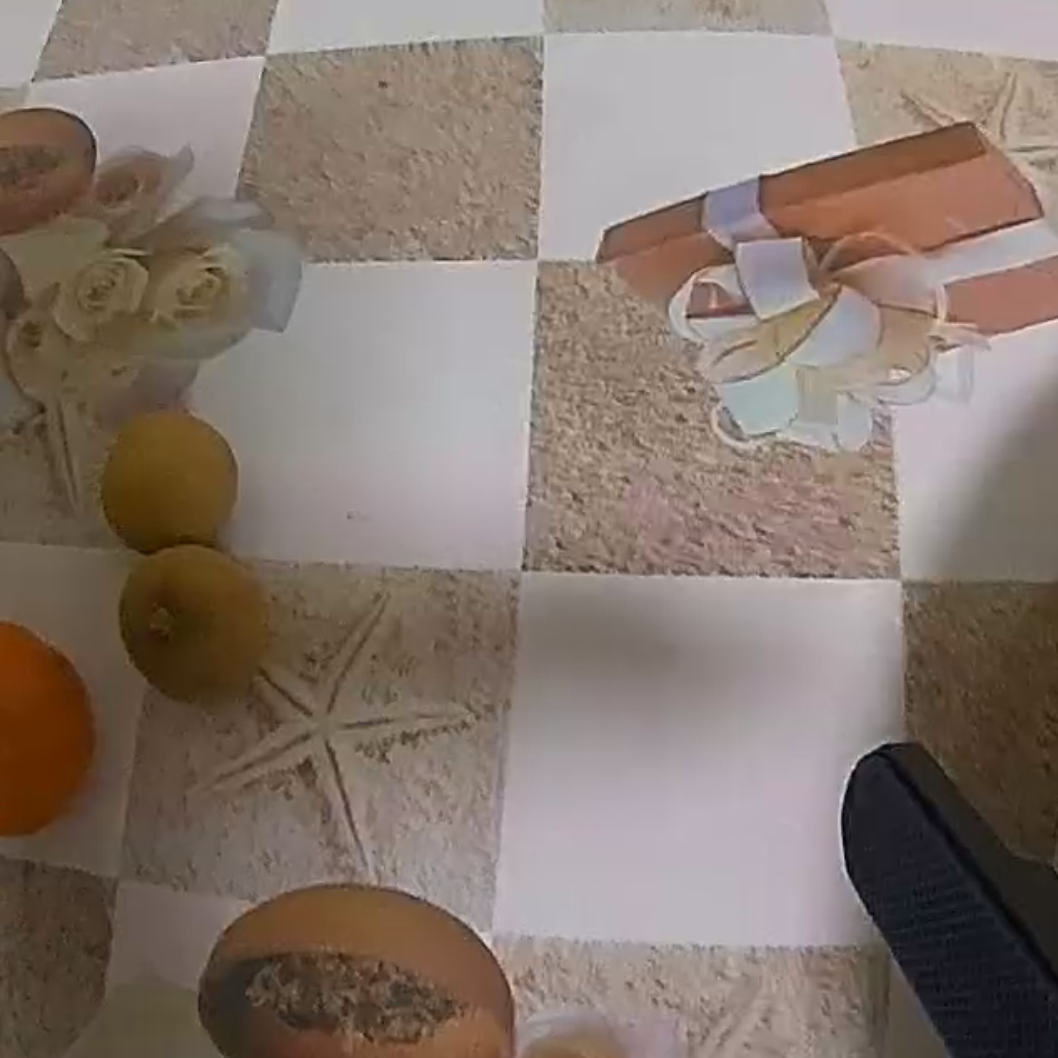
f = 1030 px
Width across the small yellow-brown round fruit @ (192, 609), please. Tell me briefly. The small yellow-brown round fruit @ (192, 609) is approximately 25 millimeters in width.
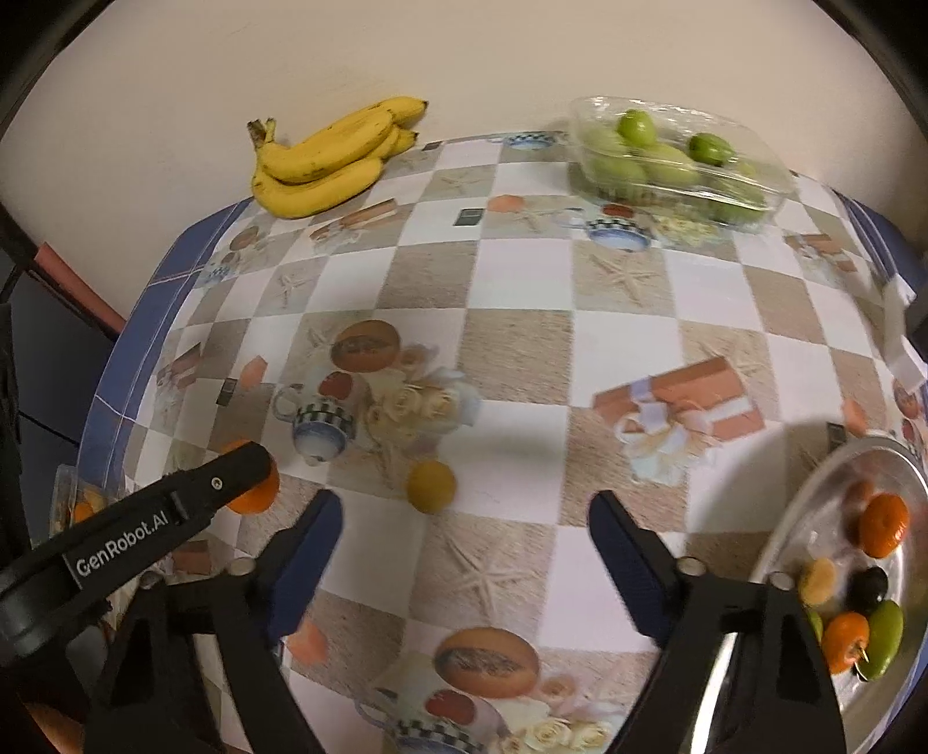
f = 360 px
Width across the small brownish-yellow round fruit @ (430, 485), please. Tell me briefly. The small brownish-yellow round fruit @ (430, 485) is approximately 24 millimeters in width.
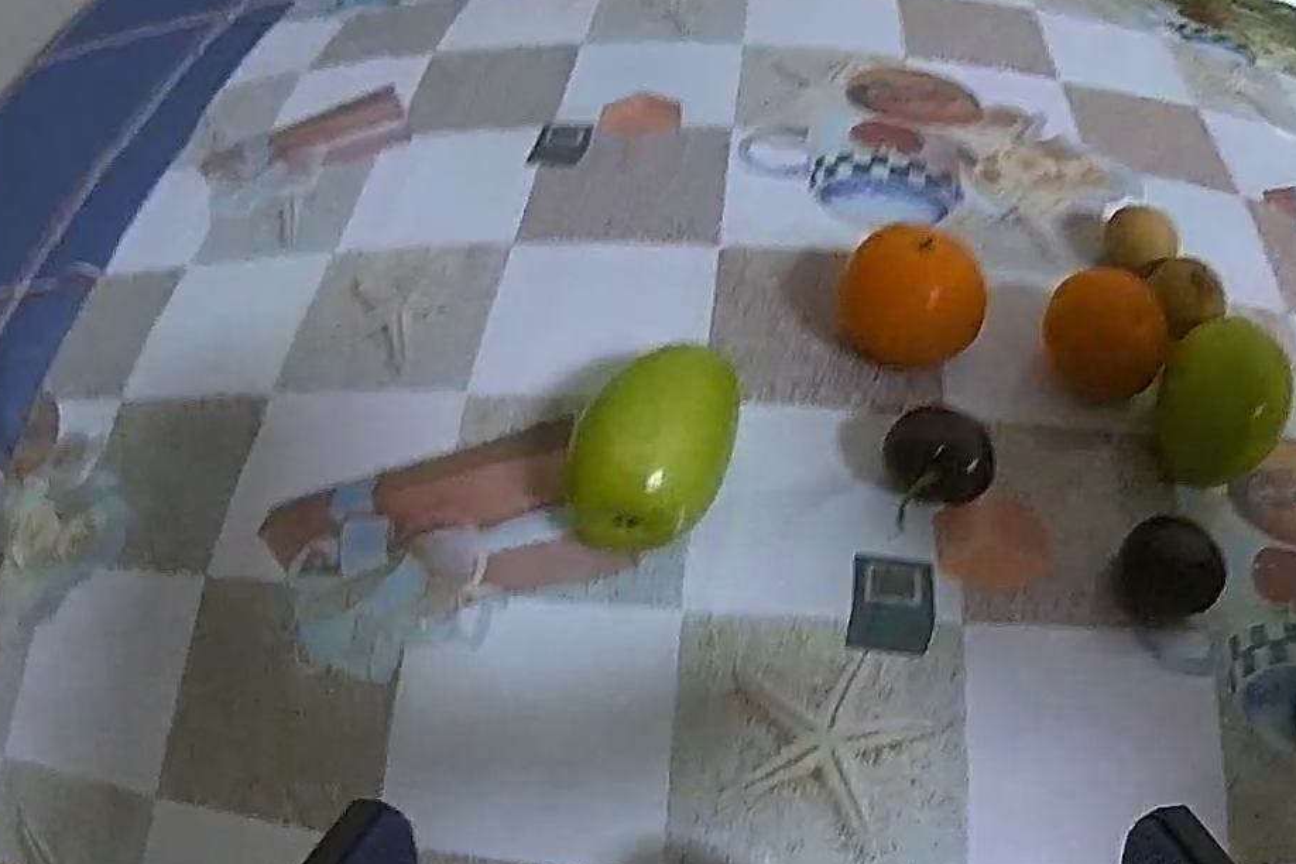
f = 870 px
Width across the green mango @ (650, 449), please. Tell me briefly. The green mango @ (650, 449) is approximately 36 millimeters in width.
